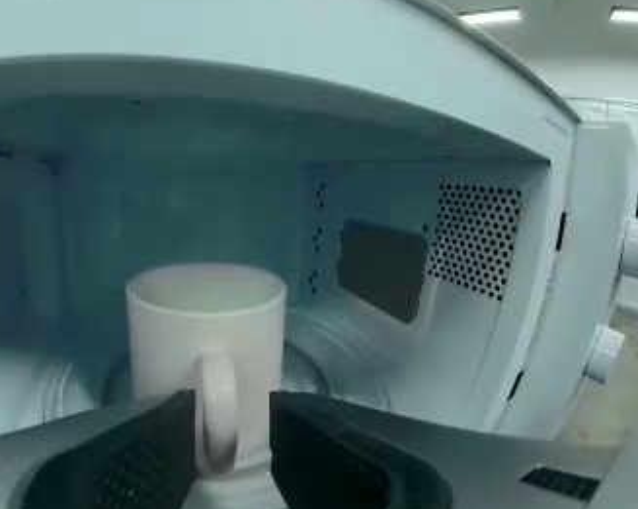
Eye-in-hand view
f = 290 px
Which has more distance from the camera: the spot at pixel (455, 400) or the spot at pixel (332, 213)?

The spot at pixel (332, 213) is deeper.

I need to know: is the spot at pixel (459, 194) over 9cm from the camera? Answer yes or no.

Yes

What is the distance between the camera and the spot at pixel (75, 387), in centimetres?

14.8cm or so.

What's the depth of the spot at pixel (432, 184) in this frame, in centimetres?

Looks like 21.2cm.

Measure how far the spot at pixel (432, 184) and the spot at pixel (459, 194) are from each other. (Unit: centimetres)

roughly 2.4cm

Which of the spot at pixel (447, 194) and the spot at pixel (352, 287) is the camera farther from?

That's the spot at pixel (352, 287).

